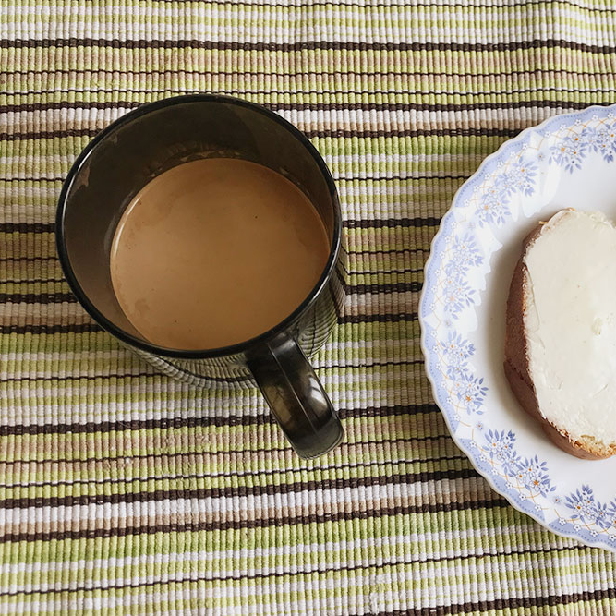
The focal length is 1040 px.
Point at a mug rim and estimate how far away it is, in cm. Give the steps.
Position in the image: (222, 349)
Opposite edges: (58, 249), (341, 211)
Apparent span = √((341 - 58)² + (249 - 211)²) = 286 px
Real span ≈ 9.6 cm
Distance = focal length × real span / apparent span = 1040 × 9.6 / 286 = 34.9 cm
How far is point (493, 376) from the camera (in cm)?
41.3
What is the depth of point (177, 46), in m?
0.44
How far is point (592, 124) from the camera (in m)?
0.43
